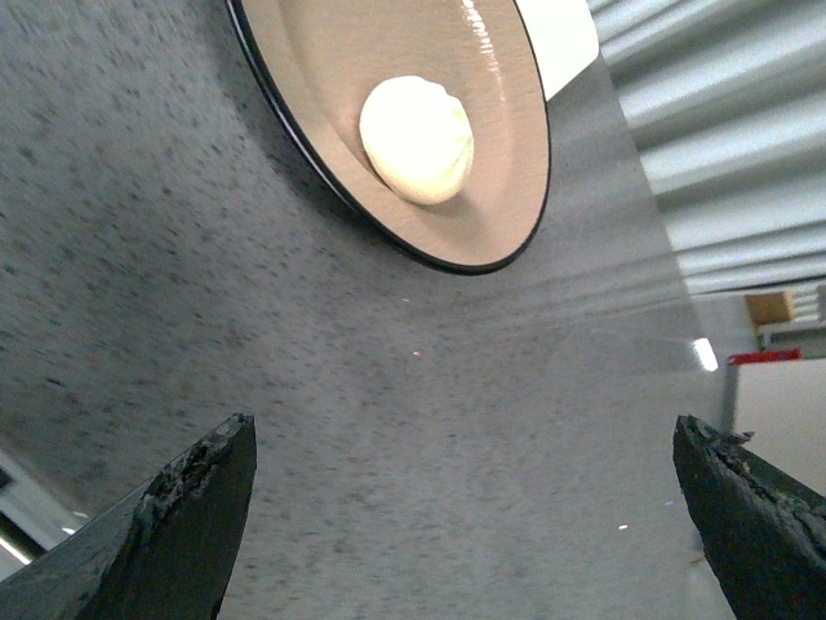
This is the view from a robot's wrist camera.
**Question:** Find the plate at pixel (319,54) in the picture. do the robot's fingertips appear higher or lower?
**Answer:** Lower

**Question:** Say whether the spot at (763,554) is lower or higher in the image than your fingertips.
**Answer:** Lower

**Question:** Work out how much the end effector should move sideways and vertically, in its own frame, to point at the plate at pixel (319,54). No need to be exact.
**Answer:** Left 2 in, up 2 in

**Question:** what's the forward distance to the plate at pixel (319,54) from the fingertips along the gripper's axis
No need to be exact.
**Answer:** 7 in

